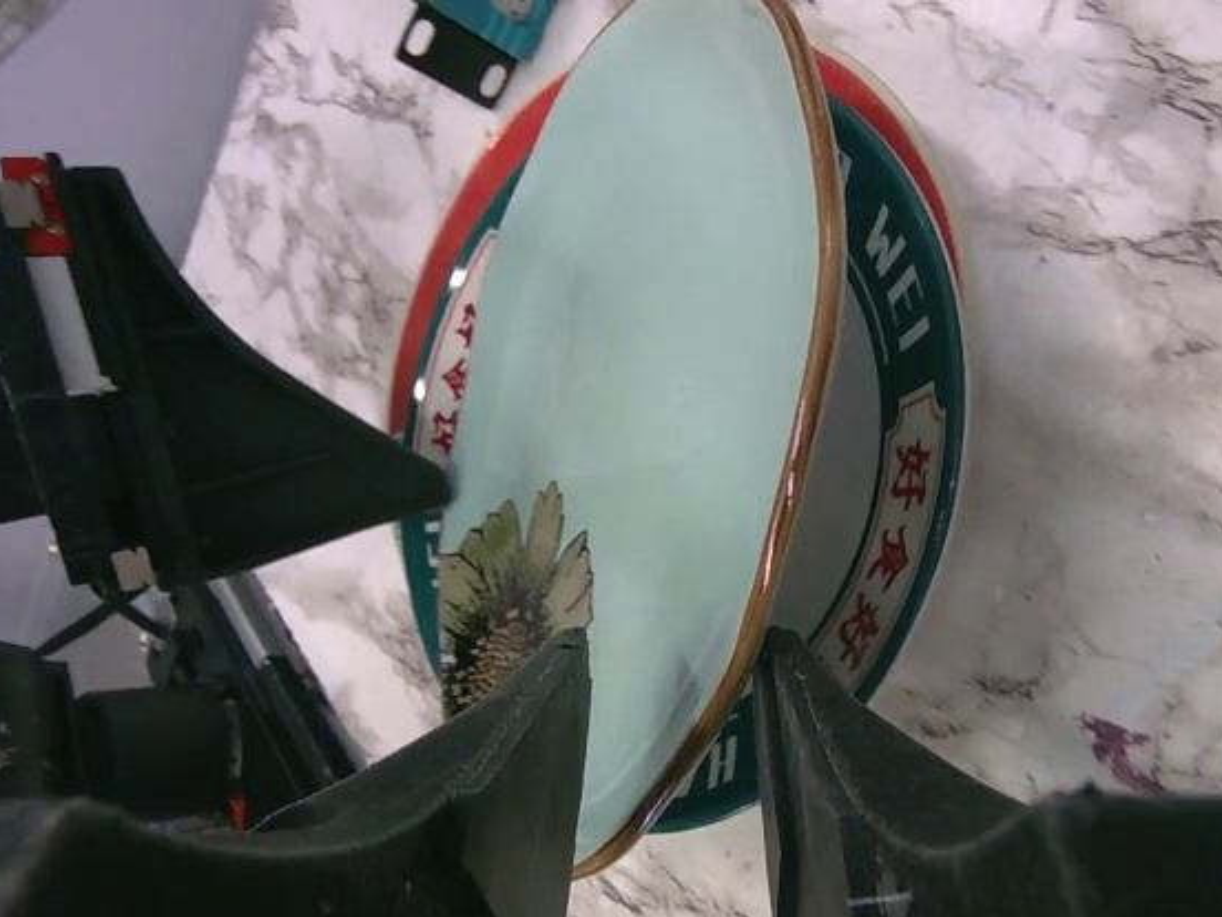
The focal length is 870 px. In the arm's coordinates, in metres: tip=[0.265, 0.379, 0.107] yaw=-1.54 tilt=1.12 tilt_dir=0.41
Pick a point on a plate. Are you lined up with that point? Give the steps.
Plate: at (654, 326)
Spot straight below the gripper: (696, 651)
Offset right in the image ≈ -0.022 m
Offset up in the image ≈ 0.069 m
Image right, in the arm's axes = (cos(yaw), sin(yaw)) = (cos(-1.54), sin(-1.54)) = (0.031, -1.000)
Image up, in the arm's axes = (-sin(yaw), cos(yaw)) = (1.000, 0.031)
Move = offset right × image right + offset up × image up = -0.022 × (0.031, -1.000) + 0.069 × (1.000, 0.031) = (0.068, 0.024) m
New position = tip + move = (0.265, 0.379) + (0.068, 0.024) = (0.333, 0.403) m
Distance to move = √(0.068² + 0.024²) = 0.072 m
Lined up (within 0.02 m)? 0.072 ≥ 0.02, so no
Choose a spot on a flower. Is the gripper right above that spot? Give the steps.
Flower: at (512, 592)
Spot straight below the gripper: (696, 651)
Offset right in the image ≈ -0.098 m
Offset up in the image ≈ 0.017 m
Image right, in the arm's axes = (cos(yaw), sin(yaw)) = (cos(-1.54), sin(-1.54)) = (0.031, -1.000)
Image up, in the arm's axes = (-sin(yaw), cos(yaw)) = (1.000, 0.031)
Move = offset right × image right + offset up × image up = -0.098 × (0.031, -1.000) + 0.017 × (1.000, 0.031) = (0.014, 0.099) m
New position = tip + move = (0.265, 0.379) + (0.014, 0.099) = (0.279, 0.478) m
Distance to move = √(0.014² + 0.099²) = 0.100 m
Lined up (within 0.02 m)? 0.100 ≥ 0.02, so no
